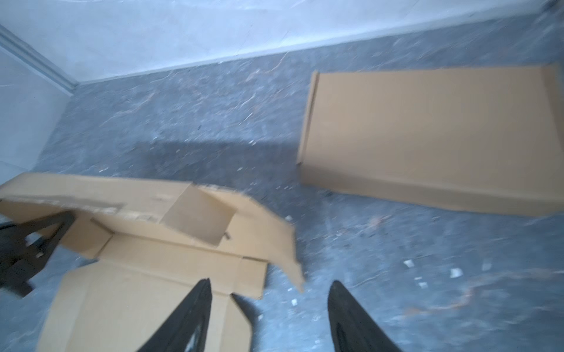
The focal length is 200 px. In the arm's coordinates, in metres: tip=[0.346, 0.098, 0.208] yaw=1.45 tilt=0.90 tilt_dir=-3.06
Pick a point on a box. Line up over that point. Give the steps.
Box: at (451, 138)
Spot straight below the gripper: (303, 275)
Gap right in the image ~ 0.189 m
Gap up in the image ~ 0.139 m
Image right, in the arm's axes = (cos(yaw), sin(yaw)) = (cos(1.45), sin(1.45)) = (0.121, 0.993)
Image up, in the arm's axes = (-sin(yaw), cos(yaw)) = (-0.993, 0.121)
Move = gap right * image right + gap up * image up = 0.189 * (0.121, 0.993) + 0.139 * (-0.993, 0.121) = (-0.115, 0.204) m
Goal = tip + move = (0.346, 0.098) + (-0.115, 0.204) = (0.231, 0.302) m
Length of the move = sqrt((-0.115)**2 + 0.204**2) = 0.234 m
Lined up to begin with (within 0.02 m)? 0.234 >= 0.02, so no
